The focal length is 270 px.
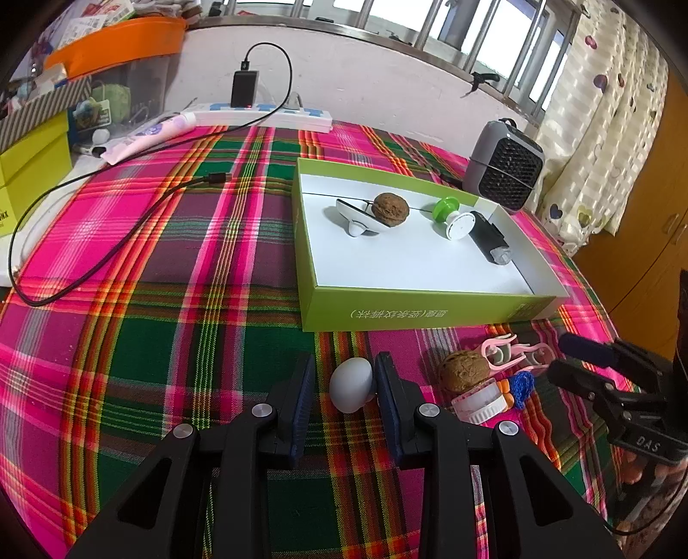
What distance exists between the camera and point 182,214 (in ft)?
0.574

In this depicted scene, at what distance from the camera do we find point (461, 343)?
16.1cm

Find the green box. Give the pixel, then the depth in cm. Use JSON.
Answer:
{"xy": [413, 309], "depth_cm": 13.8}

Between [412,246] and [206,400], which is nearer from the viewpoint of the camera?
[206,400]

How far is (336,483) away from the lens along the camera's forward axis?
9.3cm

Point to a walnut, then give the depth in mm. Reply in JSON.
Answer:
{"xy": [390, 208], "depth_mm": 207}

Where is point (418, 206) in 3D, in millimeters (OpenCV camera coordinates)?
(78, -89, 257)

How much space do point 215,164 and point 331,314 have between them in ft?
0.725

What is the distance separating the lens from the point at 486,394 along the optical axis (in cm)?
11.2

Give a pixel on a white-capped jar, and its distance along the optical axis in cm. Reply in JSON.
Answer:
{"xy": [480, 402], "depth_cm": 11.1}

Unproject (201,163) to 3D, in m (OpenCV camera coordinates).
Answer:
(-0.153, -0.139, 0.230)

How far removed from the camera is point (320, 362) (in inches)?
5.15

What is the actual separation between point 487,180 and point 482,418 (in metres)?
0.324

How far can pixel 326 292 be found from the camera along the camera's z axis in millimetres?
113

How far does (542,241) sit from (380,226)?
1.152 feet

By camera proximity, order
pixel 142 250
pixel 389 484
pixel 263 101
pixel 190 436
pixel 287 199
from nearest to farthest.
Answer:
pixel 190 436 → pixel 389 484 → pixel 142 250 → pixel 287 199 → pixel 263 101

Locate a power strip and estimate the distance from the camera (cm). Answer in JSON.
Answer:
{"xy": [305, 122], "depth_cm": 35.3}

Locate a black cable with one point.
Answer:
(132,232)

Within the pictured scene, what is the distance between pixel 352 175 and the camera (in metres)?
0.221

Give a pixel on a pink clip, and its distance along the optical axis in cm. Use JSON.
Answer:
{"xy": [514, 355], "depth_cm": 15.2}

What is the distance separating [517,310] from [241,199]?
0.238 meters

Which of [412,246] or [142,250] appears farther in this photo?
[412,246]

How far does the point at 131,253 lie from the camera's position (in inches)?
5.44
